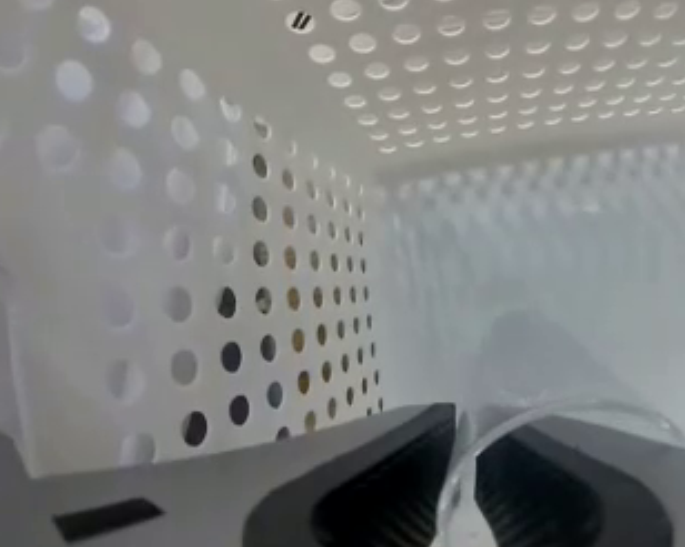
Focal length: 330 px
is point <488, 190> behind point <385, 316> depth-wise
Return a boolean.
False
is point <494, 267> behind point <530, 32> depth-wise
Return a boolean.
True
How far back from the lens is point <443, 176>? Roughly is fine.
7 inches.
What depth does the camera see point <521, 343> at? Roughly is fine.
7 inches.
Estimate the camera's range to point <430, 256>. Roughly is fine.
8 inches.
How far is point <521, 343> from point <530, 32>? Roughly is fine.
6 inches.
